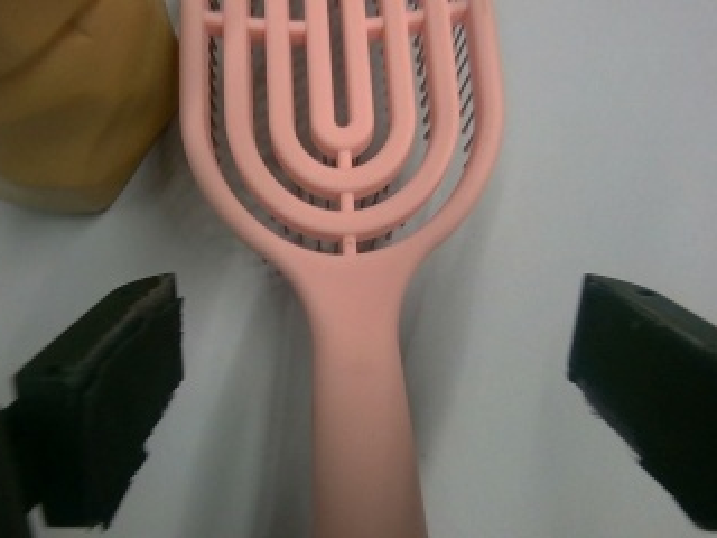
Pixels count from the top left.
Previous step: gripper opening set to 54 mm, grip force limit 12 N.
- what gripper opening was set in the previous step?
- 54 mm
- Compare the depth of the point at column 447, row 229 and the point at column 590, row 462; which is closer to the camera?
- the point at column 447, row 229
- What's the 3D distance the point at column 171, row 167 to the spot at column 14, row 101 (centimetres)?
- around 5.7 cm
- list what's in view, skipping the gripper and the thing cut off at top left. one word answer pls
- hairbrush
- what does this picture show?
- A pink vented hairbrush lies on a pale surface between two dark gripper fingers, with part of a brownish-yellow object at the top left.
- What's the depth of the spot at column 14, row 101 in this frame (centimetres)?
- around 8.3 cm
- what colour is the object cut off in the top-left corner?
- mustard brown
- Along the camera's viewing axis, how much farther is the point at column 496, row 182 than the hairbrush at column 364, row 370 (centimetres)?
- around 4.4 cm
